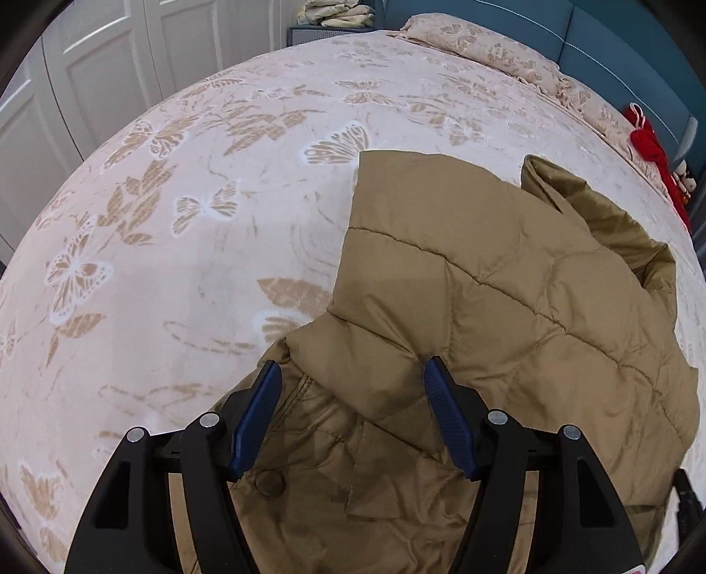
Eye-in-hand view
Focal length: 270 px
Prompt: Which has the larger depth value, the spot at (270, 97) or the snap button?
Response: the spot at (270, 97)

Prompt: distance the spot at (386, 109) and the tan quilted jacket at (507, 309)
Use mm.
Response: 317mm

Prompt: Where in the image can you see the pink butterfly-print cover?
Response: (175, 220)

